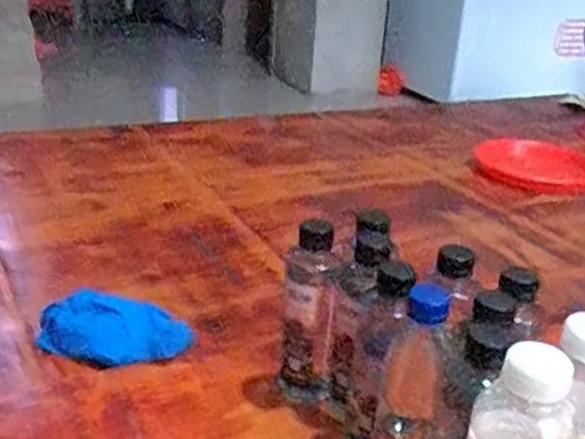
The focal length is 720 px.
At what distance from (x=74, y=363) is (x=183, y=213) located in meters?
0.430

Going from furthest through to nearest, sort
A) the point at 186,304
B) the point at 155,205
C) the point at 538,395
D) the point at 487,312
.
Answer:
1. the point at 155,205
2. the point at 186,304
3. the point at 487,312
4. the point at 538,395

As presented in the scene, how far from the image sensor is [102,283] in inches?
36.08

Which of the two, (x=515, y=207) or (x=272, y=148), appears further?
(x=272, y=148)

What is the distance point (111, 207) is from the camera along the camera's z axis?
3.819ft

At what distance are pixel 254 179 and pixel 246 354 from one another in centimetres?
59.9

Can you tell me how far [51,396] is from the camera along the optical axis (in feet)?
2.255

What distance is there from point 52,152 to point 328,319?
0.866 metres

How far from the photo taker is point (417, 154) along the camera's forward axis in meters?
1.506

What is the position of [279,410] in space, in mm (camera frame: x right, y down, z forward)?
(-12, 181, 682)

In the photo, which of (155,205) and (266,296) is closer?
(266,296)

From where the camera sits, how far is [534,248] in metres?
1.104

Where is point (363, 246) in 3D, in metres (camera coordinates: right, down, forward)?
(0.063, 0.024, 0.639)

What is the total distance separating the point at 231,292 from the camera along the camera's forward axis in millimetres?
932

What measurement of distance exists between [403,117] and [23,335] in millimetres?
1045

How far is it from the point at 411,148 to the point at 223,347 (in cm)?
84.6

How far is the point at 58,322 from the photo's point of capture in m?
0.773

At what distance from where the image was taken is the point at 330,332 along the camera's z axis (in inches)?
25.62

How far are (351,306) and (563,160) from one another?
100.0 cm

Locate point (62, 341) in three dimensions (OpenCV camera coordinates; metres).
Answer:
(-0.242, 0.129, 0.766)

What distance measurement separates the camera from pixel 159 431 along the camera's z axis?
64.1 centimetres

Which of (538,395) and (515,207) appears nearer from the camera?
(538,395)

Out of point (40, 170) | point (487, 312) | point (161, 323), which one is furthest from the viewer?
point (40, 170)
